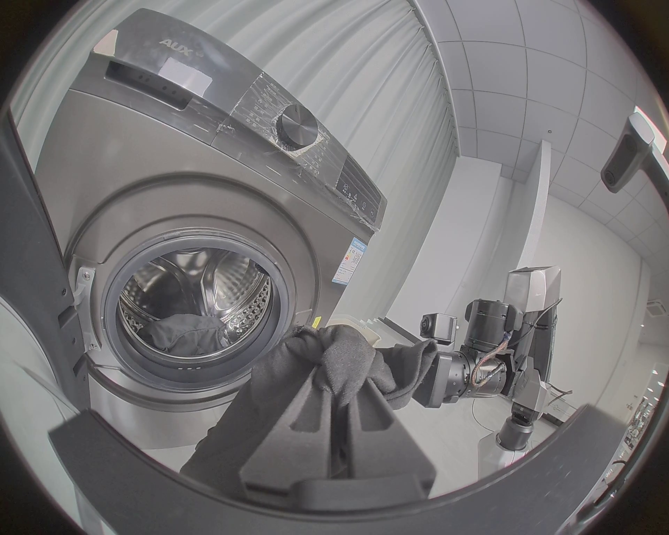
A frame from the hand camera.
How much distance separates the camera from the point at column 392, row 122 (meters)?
around 1.064m
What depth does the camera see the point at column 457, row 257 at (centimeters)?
around 212.7cm
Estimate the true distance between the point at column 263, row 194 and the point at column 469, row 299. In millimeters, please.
around 2611mm
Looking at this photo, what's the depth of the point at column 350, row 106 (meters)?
around 0.808m
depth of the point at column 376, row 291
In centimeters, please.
around 198.3cm
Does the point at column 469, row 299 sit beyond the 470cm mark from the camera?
nope
